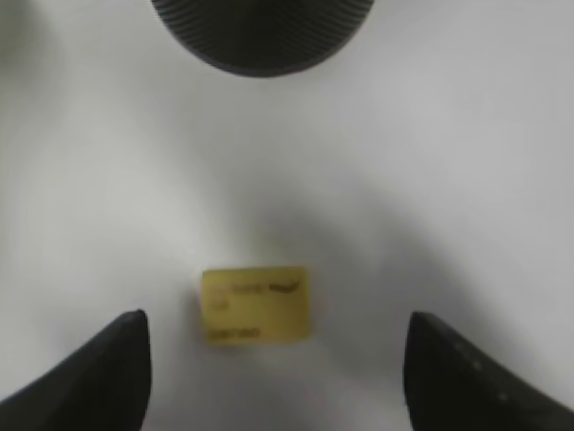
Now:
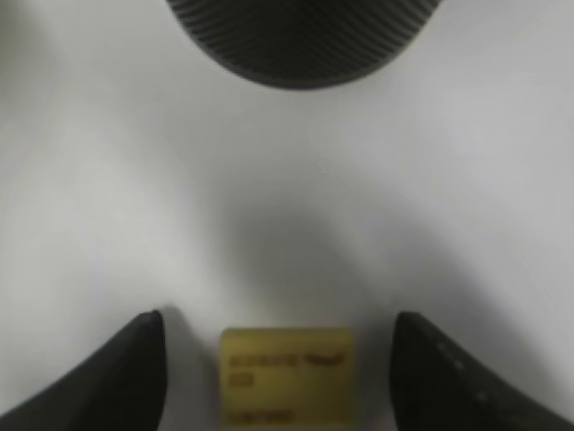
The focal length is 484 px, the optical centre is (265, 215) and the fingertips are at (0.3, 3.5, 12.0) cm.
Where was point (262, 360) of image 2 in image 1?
[234, 290]
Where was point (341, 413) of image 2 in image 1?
[297, 327]
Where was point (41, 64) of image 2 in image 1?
[52, 57]
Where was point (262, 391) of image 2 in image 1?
[235, 313]
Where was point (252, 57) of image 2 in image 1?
[222, 51]
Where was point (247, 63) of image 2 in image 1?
[219, 55]
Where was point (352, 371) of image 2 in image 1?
[307, 296]
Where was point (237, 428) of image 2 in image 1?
[216, 342]
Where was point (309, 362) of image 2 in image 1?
[271, 290]
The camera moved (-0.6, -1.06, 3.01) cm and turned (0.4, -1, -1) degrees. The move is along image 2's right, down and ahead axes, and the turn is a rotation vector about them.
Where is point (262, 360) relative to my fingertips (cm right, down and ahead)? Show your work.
In image 1: (234, 290)
Lens distortion: small
Corrected for the turn = (234, 290) rotated by (-0.4, 1, 1) degrees = (241, 293)
Disparity in y = 293 − 360 = -67 px
Pixels from centre = 293 − 215 = 78 px
Depth = (focal length × move down − pixels from centre × move ahead) ÷ disparity = (484 × (-1.06) − 78 × 3.01) ÷ (-67) = (-513.04 − 234.78) ÷ (-67) = -747.82 ÷ (-67) = 11.2 cm
Right of the camera = (x − centre x) × depth ÷ focal length = (262 − 265) × 11.2 ÷ 484 = -0.1 cm
Down from the camera = (y − centre y) × depth ÷ focal length = (360 − 215) × 11.2 ÷ 484 = 3.4 cm
From the fingertips = (right, down, depth) − fingertips = (-0.1, 3.4, 11.2) − (0.3, 3.5, 12.0) = (-0.4, -0.1, -0.8) cm
Between the fingers? yes
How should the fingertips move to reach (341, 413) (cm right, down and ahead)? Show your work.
In image 1: (297, 327)
Lens distortion: small
Corrected for the turn = (297, 327) rotated by (-0.4, 1, 1) degrees = (304, 331)
Disparity in y = 331 − 413 = -82 px
Pixels from centre = 331 − 215 = 116 px
Depth = (focal length × move down − pixels from centre × move ahead) ÷ disparity = (484 × (-1.06) − 116 × 3.01) ÷ (-82) = (-513.04 − 349.16) ÷ (-82) = -862.2 ÷ (-82) = 10.5 cm
Right of the camera = (x − centre x) × depth ÷ focal length = (341 − 265) × 10.5 ÷ 484 = 1.6 cm
Down from the camera = (y − centre y) × depth ÷ focal length = (413 − 215) × 10.5 ÷ 484 = 4.3 cm
From the fingertips = (right, down, depth) − fingertips = (1.6, 4.3, 10.5) − (0.3, 3.5, 12.0) = (1.3, 0.8, -1.5) cm
Between the fingers? yes
